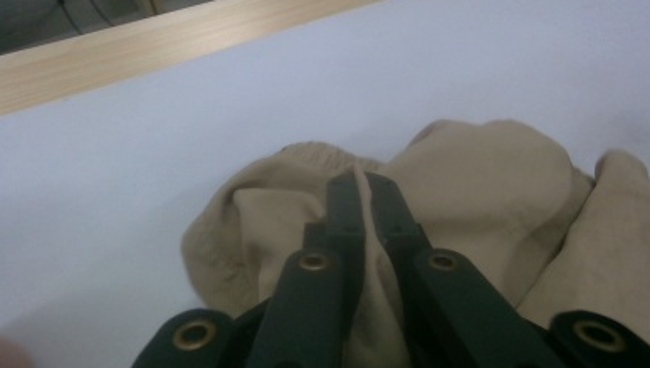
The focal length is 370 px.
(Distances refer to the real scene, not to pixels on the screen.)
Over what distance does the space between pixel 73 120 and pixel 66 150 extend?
1.07 inches

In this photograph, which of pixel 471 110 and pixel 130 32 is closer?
pixel 471 110

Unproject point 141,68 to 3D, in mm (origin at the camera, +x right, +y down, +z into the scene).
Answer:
(-157, -99, 309)

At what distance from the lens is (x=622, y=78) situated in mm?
333

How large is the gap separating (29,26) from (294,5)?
137.4 centimetres

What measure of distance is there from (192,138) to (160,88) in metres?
0.058

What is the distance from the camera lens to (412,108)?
287 mm

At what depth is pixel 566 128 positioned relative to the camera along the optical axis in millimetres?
292

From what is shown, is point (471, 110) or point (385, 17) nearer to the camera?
point (471, 110)

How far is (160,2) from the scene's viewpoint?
1343 millimetres

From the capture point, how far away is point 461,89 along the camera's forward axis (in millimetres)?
305

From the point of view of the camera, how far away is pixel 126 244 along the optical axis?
8.09 inches

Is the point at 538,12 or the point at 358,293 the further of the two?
the point at 538,12

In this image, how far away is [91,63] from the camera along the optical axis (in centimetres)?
30.7

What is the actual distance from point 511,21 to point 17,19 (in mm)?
1614

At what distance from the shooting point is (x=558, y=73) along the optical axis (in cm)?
32.9

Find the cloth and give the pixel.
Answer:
[472,189]

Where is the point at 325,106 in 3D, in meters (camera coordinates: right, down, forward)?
(0.000, -0.059, 0.279)
